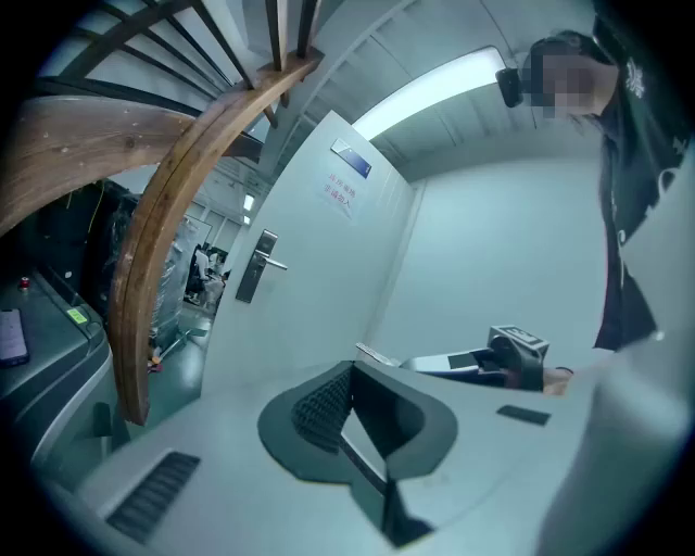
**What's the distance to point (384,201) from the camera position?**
approximately 1077 millimetres

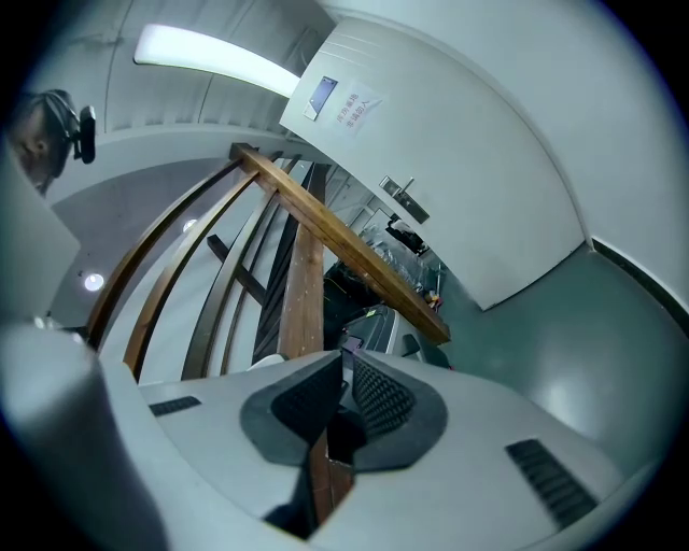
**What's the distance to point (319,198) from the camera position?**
approximately 1549 millimetres

